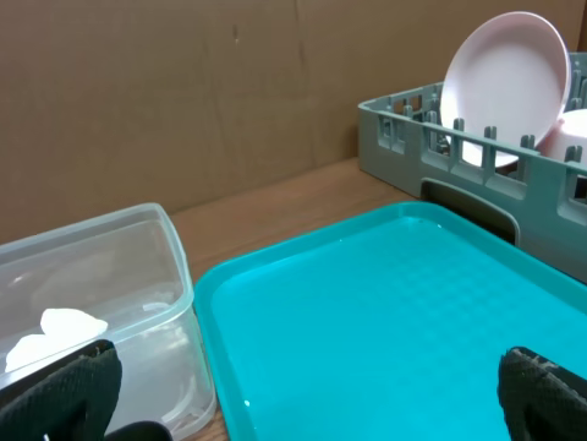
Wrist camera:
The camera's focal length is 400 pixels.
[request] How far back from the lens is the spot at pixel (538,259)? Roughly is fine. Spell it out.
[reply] thirty-eight centimetres
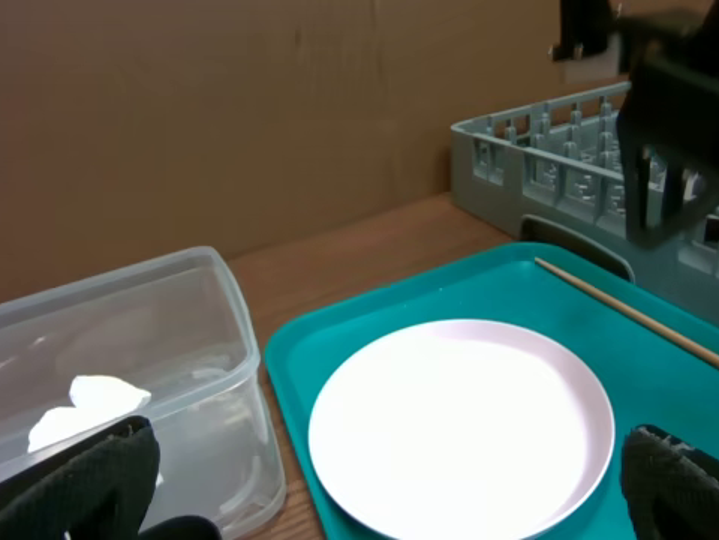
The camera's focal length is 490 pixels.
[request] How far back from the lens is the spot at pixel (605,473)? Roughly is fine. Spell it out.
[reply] twenty-seven centimetres
